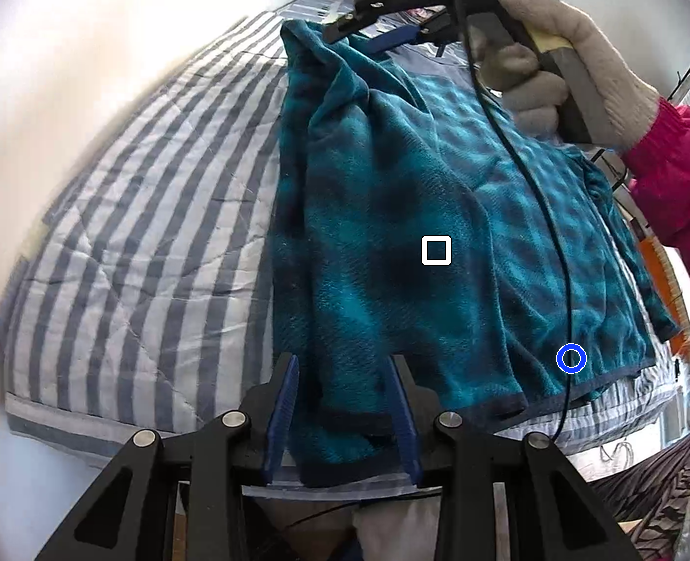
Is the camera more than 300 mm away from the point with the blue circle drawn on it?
No.
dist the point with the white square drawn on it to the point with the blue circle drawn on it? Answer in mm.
163
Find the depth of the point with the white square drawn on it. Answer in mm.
164
